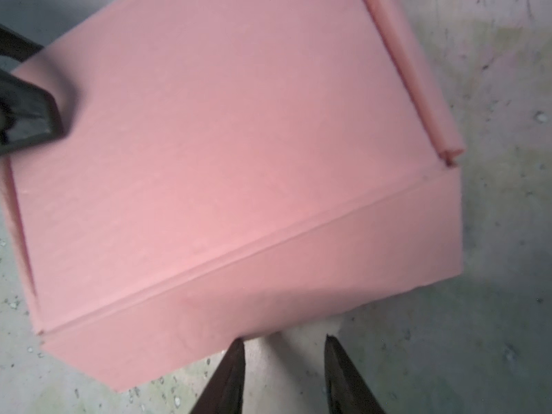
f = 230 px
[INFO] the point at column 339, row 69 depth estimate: 0.07 meters
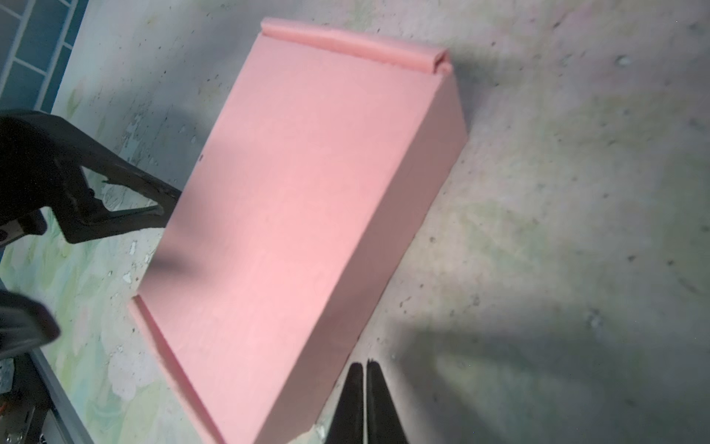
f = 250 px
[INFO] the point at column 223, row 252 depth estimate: 0.11 meters
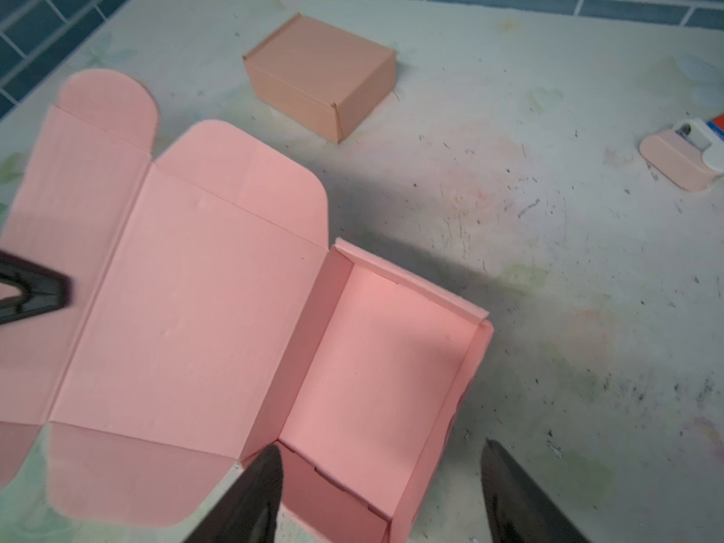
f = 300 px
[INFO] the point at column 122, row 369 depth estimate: 0.17 meters
